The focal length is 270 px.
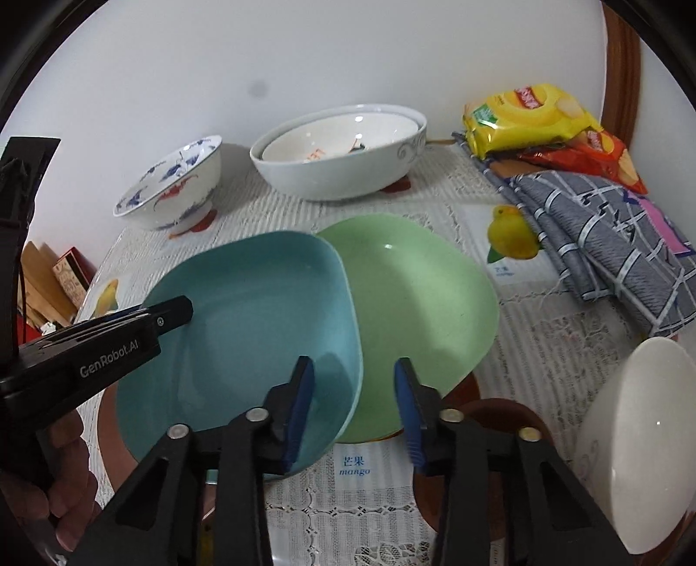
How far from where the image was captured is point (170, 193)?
22.4 centimetres

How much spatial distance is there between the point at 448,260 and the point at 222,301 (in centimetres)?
15.4

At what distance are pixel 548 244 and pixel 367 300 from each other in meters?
0.163

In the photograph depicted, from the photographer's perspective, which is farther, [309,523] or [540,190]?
[540,190]

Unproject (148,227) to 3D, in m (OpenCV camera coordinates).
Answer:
(-0.253, -0.085, 0.251)

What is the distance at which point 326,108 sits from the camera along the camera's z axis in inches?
12.38

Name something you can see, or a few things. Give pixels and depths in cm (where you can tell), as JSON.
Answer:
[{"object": "green square plate", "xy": [418, 301], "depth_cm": 18.2}, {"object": "brown saucer", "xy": [492, 414], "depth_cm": 10.7}, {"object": "grey checked cloth", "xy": [609, 235]}, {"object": "white plate", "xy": [640, 440]}, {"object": "blue-patterned bowl", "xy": [174, 187], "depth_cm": 22.4}, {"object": "blue square plate", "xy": [261, 331], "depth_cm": 14.8}]

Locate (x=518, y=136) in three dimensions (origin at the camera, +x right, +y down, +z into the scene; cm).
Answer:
(19.3, -18.9, 22.9)

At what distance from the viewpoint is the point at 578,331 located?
0.467ft

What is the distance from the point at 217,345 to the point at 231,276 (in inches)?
1.83

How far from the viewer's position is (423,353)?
15.9 cm

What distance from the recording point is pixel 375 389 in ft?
0.489

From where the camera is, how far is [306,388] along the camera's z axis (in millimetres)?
97

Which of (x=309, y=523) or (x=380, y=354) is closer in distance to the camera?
(x=309, y=523)

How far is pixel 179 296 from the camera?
156mm

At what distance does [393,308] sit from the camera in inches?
7.16

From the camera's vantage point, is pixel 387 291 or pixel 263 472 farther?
pixel 387 291

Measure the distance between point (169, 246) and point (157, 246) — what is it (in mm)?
32
